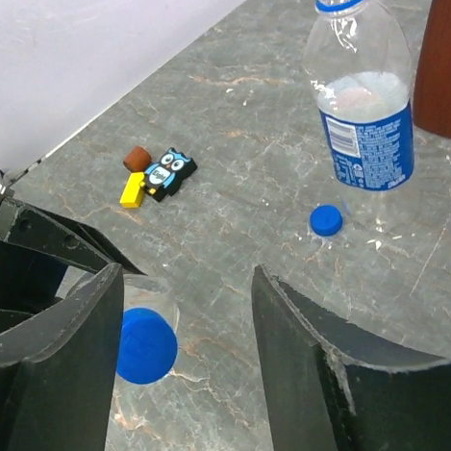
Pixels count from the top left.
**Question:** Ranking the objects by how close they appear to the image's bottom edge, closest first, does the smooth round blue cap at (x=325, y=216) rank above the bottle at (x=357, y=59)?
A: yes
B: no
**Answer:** A

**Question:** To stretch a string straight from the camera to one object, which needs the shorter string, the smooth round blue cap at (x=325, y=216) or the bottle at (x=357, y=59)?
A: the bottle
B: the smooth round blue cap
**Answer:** A

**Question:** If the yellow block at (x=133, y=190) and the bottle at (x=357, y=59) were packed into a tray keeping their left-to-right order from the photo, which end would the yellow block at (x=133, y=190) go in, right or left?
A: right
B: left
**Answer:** B

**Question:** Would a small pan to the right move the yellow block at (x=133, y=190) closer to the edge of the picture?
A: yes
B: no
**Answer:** A

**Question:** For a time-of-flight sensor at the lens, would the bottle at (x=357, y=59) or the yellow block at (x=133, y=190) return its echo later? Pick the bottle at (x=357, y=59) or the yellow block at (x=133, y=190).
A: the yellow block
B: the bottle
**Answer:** A

